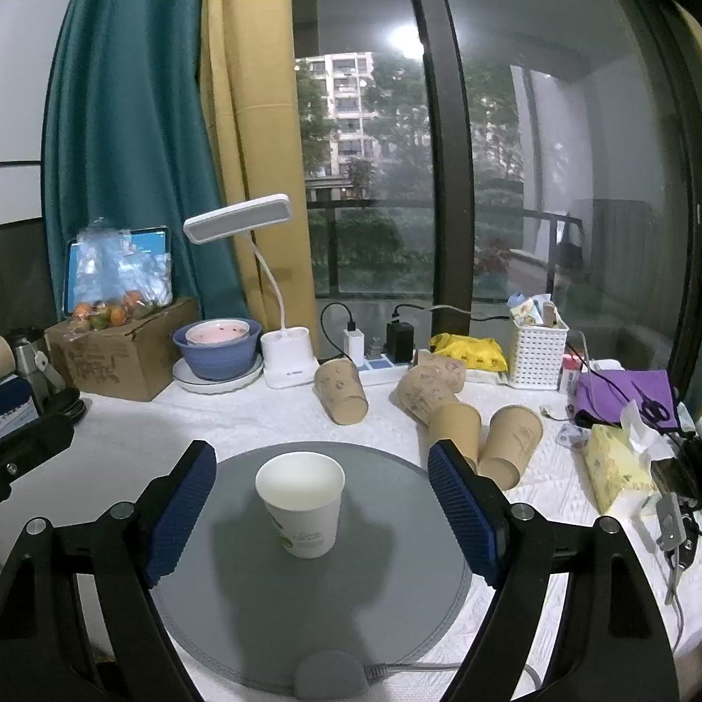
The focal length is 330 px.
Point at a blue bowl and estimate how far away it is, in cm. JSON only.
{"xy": [228, 359], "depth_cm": 55.7}
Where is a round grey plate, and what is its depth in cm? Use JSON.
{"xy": [249, 608], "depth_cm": 21.4}
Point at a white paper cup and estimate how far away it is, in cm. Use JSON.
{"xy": [300, 486], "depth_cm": 25.1}
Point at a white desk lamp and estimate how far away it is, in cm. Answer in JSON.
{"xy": [288, 357], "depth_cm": 61.4}
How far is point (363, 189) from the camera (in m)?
0.643
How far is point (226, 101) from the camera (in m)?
0.431
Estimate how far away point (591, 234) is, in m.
0.575
